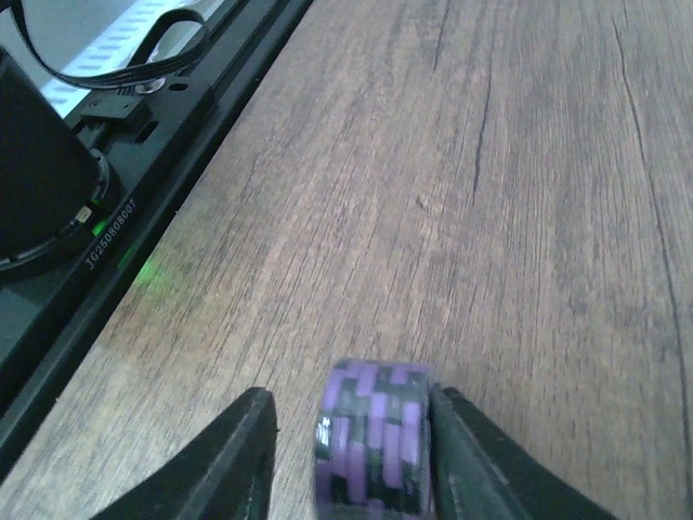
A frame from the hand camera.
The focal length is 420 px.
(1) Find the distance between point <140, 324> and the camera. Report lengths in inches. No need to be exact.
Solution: Somewhere near 6in.
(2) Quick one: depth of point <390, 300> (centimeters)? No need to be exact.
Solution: Point <390, 300> sits about 14cm away.
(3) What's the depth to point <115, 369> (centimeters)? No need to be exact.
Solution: Estimated at 14cm.
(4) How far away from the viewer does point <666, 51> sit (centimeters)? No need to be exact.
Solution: 20cm, roughly.
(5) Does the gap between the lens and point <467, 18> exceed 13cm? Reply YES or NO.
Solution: YES
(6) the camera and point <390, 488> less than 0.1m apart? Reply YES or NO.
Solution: YES
